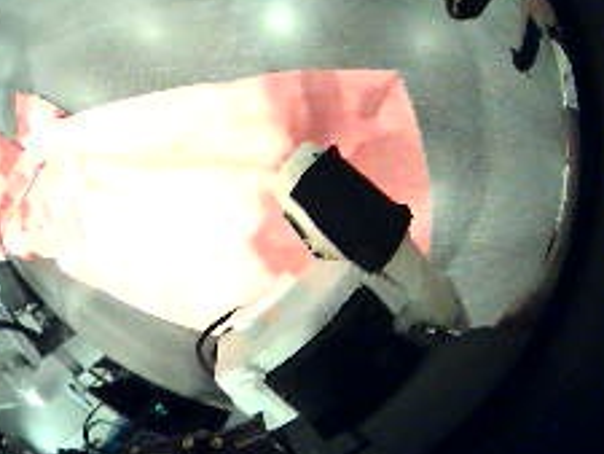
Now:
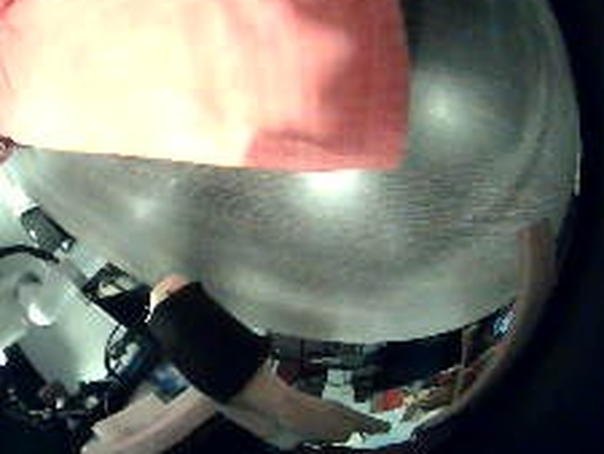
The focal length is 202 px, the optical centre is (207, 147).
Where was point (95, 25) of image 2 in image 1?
[241, 255]
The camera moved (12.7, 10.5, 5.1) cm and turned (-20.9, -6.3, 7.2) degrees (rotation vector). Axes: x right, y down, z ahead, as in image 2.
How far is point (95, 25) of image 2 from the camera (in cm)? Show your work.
In image 1: (241, 255)
Lens distortion: too large to triangulate
Depth by eye ≈ 11.3 cm
